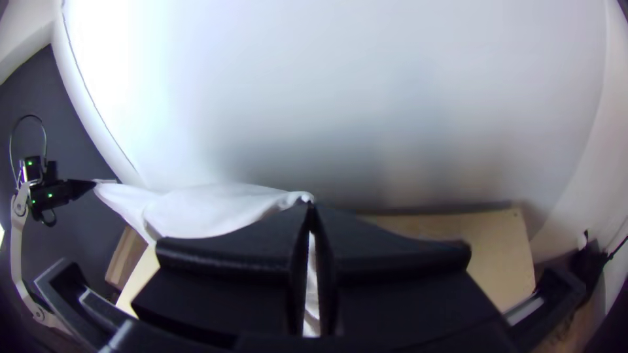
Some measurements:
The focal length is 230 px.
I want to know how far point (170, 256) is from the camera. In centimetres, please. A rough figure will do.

4

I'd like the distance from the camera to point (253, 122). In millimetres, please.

475

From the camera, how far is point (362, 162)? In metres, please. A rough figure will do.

0.48

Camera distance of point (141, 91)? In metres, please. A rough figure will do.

0.49

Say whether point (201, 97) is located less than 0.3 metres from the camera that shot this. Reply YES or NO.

NO.

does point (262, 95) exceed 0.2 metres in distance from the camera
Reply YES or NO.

YES.

